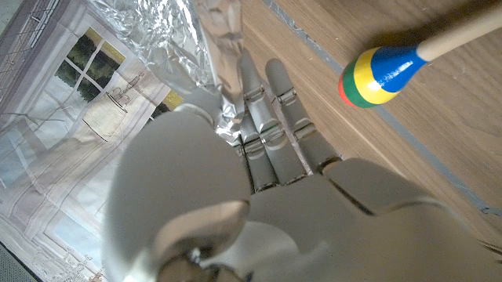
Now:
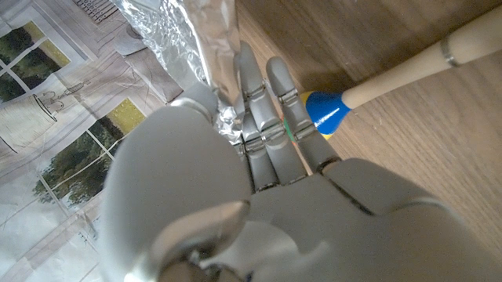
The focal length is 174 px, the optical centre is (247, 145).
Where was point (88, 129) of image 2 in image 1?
[151, 116]
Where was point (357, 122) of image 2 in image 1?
[430, 74]
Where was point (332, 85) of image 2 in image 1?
[403, 37]
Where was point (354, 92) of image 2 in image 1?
[434, 42]
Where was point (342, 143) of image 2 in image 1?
[408, 100]
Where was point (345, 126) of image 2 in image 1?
[414, 80]
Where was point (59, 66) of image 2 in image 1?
[118, 64]
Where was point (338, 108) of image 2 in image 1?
[411, 62]
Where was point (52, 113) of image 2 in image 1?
[123, 106]
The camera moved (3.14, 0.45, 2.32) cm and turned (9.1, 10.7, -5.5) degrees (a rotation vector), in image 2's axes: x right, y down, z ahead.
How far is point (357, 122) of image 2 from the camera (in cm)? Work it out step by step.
In image 1: (430, 74)
Lens distortion: small, but non-square pixels can throw off triangulation
Depth: about 18.7 cm
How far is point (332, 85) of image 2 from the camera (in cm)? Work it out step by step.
In image 1: (403, 37)
Lens distortion: small, but non-square pixels can throw off triangulation
Depth: about 18.0 cm
